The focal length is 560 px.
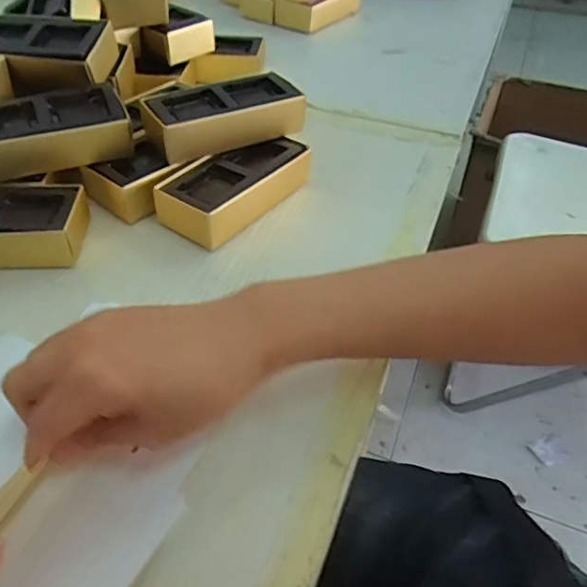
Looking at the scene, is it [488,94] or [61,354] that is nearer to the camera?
[61,354]

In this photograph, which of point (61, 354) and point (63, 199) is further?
point (63, 199)

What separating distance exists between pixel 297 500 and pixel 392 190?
0.27 m

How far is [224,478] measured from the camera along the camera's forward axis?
0.27 m

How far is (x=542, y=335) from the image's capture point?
297 mm

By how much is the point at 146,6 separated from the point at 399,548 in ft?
1.66

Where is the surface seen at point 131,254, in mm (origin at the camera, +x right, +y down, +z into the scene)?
(-113, -27, 386)

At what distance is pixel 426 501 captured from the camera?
46.2cm

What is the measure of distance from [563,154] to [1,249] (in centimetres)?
101.9

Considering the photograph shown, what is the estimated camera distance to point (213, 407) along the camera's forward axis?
23.4 cm

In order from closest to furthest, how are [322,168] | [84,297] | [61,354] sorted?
[61,354]
[84,297]
[322,168]

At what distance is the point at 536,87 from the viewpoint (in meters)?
1.39

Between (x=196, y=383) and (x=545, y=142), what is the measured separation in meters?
1.03

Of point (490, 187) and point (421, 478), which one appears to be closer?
point (421, 478)

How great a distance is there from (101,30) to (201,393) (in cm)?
33.4

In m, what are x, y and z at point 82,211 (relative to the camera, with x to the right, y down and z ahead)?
(-0.150, -0.058, 0.391)

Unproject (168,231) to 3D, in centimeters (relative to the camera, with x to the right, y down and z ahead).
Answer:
(-9.1, -4.5, 40.4)

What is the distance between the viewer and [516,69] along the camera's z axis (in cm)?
262.5

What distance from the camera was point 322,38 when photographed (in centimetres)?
68.2

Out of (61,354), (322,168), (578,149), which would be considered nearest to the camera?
(61,354)

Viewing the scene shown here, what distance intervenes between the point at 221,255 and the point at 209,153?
3.41 inches

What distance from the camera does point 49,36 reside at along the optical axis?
1.411 feet

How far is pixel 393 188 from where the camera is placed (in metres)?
0.46
